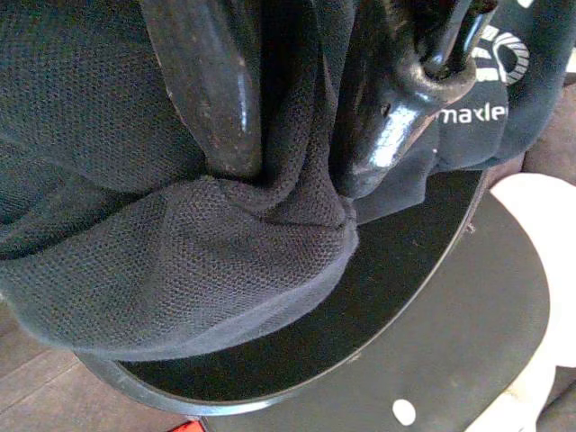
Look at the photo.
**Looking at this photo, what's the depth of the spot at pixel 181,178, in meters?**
~0.08 m

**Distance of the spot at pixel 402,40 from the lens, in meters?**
~0.06 m

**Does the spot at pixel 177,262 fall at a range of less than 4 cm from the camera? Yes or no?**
no

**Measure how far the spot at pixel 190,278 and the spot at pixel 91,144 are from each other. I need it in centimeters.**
~4 cm

